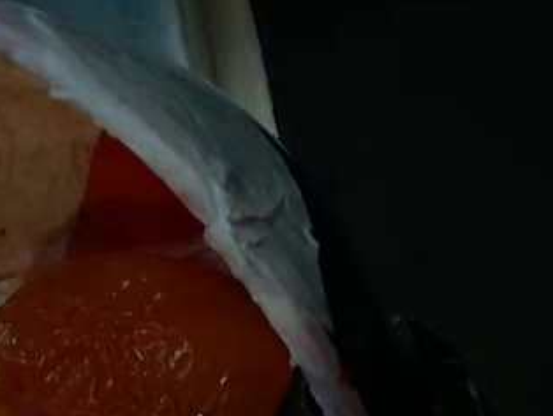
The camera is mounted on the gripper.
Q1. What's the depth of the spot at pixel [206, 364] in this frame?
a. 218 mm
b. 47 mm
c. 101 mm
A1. c

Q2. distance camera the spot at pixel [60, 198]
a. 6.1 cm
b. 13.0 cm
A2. b

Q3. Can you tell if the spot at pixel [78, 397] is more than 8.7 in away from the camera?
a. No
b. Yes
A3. a

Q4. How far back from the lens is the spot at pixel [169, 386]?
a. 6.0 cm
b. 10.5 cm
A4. b

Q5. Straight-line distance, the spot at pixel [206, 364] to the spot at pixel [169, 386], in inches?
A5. 0.3 in

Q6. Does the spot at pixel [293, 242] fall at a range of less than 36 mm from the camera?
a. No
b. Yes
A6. a

